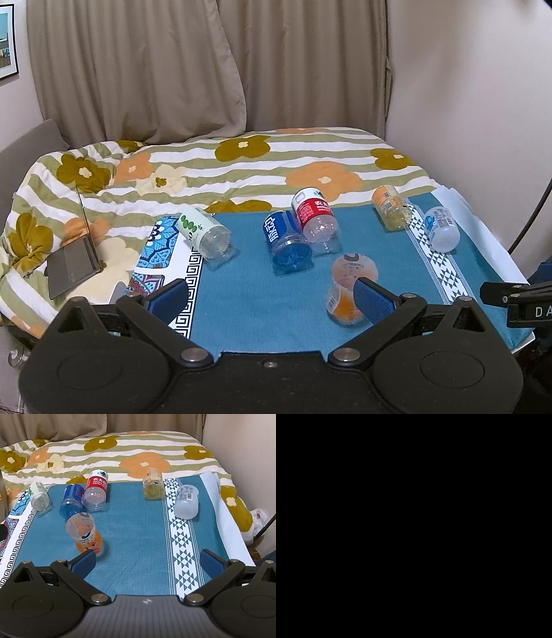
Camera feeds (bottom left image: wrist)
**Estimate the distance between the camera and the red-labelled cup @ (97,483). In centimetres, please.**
about 41.0 centimetres

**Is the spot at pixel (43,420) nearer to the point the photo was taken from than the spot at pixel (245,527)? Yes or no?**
no

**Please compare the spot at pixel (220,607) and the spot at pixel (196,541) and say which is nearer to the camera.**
the spot at pixel (220,607)

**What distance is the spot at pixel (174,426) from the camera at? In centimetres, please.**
about 129.9 centimetres

